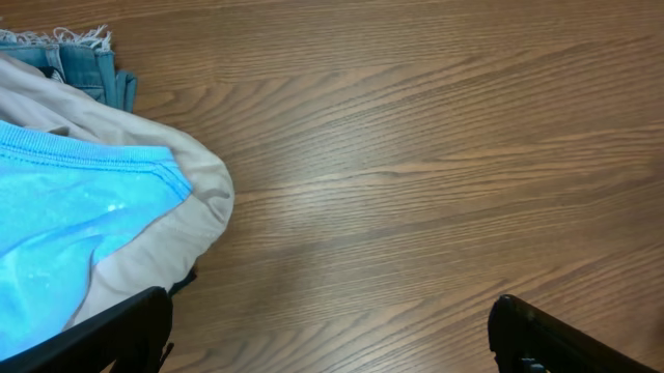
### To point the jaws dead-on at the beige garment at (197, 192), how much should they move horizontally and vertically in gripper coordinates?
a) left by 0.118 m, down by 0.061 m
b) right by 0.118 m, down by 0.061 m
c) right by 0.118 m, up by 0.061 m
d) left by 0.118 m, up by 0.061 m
a) left by 0.118 m, down by 0.061 m

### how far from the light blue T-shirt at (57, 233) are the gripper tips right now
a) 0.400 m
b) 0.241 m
b) 0.241 m

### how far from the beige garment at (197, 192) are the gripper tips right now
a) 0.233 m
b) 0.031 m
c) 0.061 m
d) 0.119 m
a) 0.233 m

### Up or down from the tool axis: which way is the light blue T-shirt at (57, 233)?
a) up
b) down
b) down

